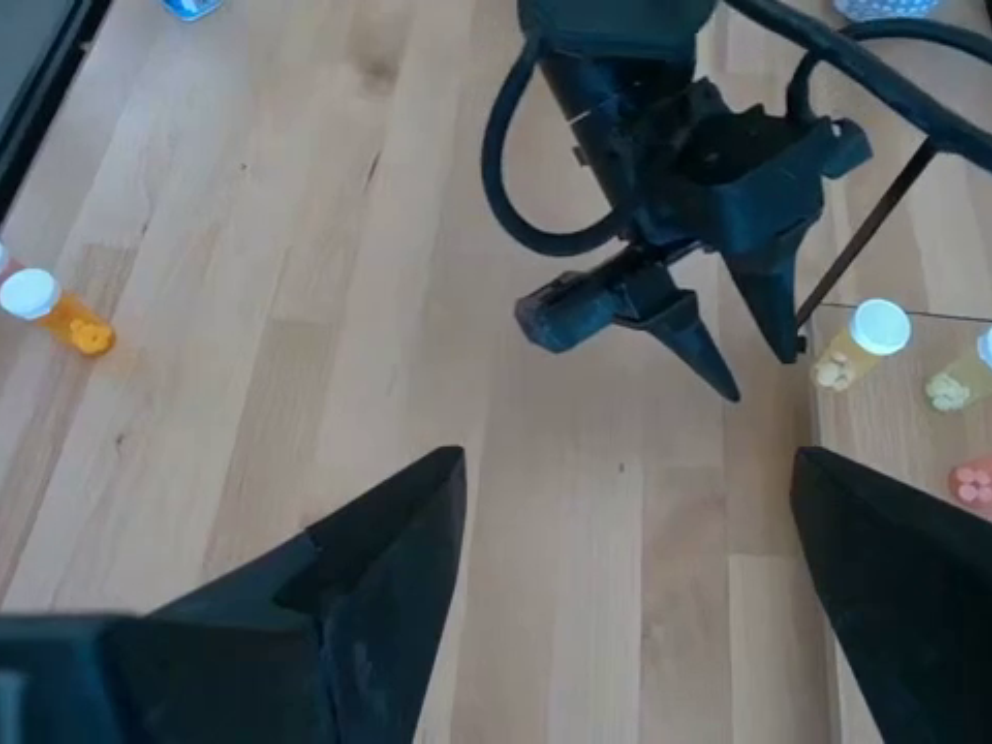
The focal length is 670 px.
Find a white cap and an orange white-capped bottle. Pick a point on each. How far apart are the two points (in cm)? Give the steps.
White cap: at (881, 323), depth: about 31.5 cm
Orange white-capped bottle: at (32, 298), depth: about 34.5 cm
Difference across the image: about 42.7 cm
Depth difference = 34.5 - 31.5 = 3.0 cm
Total distance = sqrt(difference across the image^2 + depth difference^2) = sqrt(42.7^2 + 3.0^2) = 42.8 cm
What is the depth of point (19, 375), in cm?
39.0
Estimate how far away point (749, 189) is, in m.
0.242
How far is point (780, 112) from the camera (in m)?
0.510
